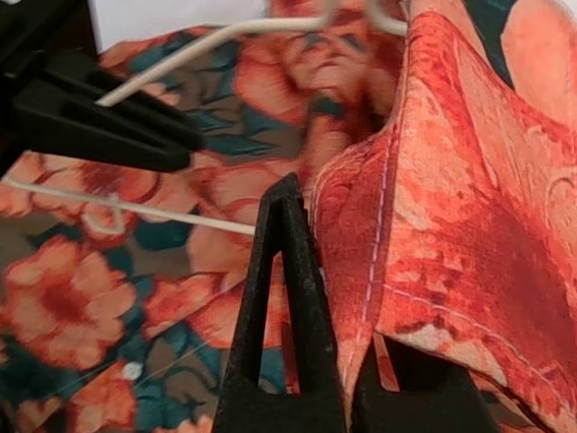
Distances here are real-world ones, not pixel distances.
Give an estimate of the distance between point (188, 10) and point (20, 284).
10.3 in
Point (71, 18) is how far from the camera?
11.4 in
Find the distance between point (139, 134) and the camera.
10.5 in
If I'm looking through this camera, how far away is point (101, 96)?
10.7 in
What distance is point (275, 60) from the camera at?
18.7 in
Depth of point (188, 10) from the viewer?
20.7 in
